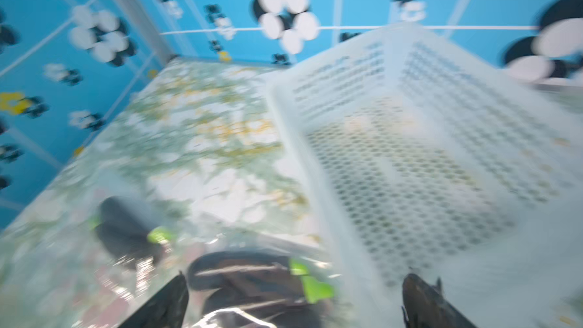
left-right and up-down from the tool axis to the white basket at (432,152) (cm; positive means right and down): +22.0, +5.2
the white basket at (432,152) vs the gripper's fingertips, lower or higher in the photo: higher
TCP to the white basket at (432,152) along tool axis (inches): 9.9
